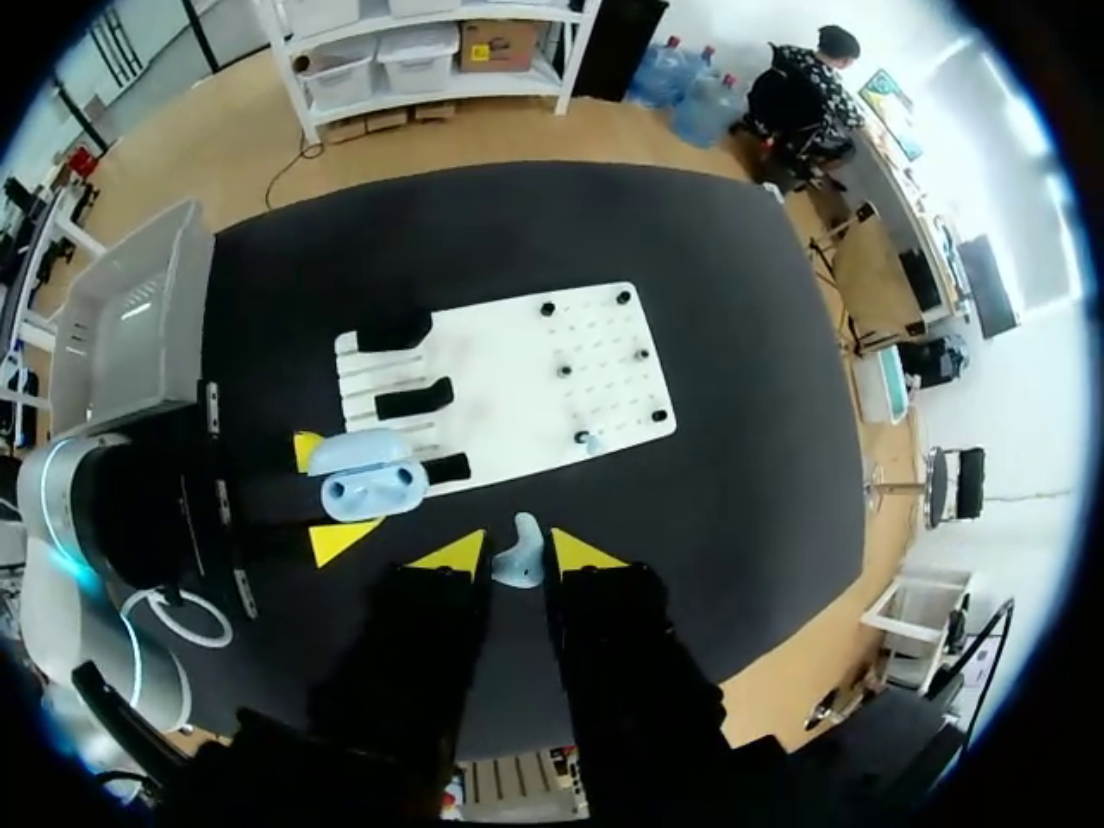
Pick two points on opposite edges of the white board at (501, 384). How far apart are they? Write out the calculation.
Physical span: about 15.8 cm
Opposite edges: (481, 305), (524, 475)
Span in the image = sqrt((524 - 481)^2 + (475 - 305)^2) = 175 px
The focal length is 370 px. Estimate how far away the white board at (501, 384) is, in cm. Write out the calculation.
Distance = focal length * physical span / span in the image = 370 * 15.8 / 175 = 33.4 cm
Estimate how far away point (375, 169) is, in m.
1.139
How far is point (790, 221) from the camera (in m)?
0.441
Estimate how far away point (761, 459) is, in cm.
35.6
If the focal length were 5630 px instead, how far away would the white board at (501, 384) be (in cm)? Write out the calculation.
Distance = focal length * physical span / span in the image = 5630 * 15.8 / 175 = 508.3 cm
